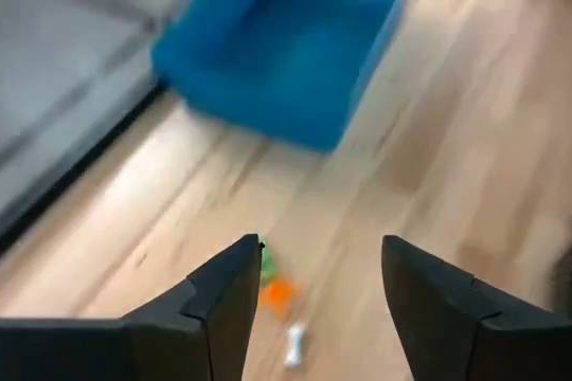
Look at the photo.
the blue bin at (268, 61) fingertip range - 318 millimeters.
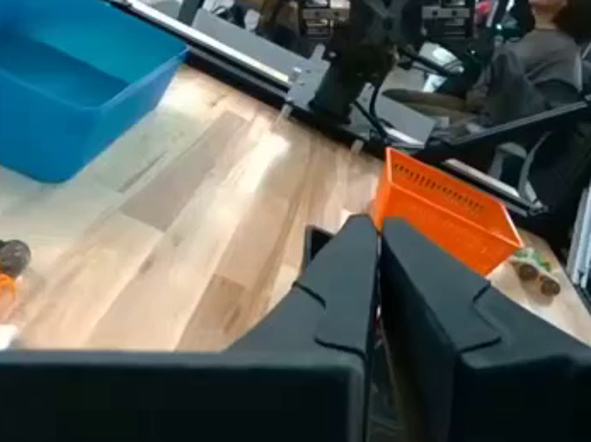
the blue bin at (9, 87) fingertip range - 346 millimeters.
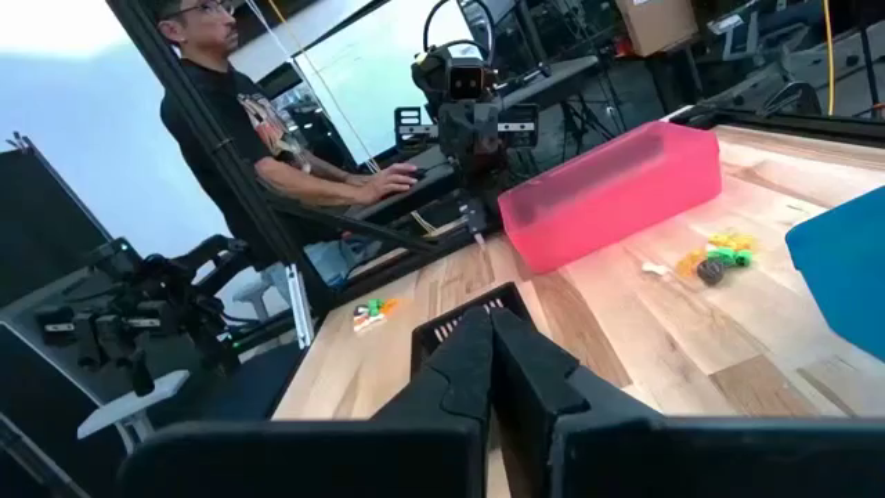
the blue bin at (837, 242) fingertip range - 241 millimeters.
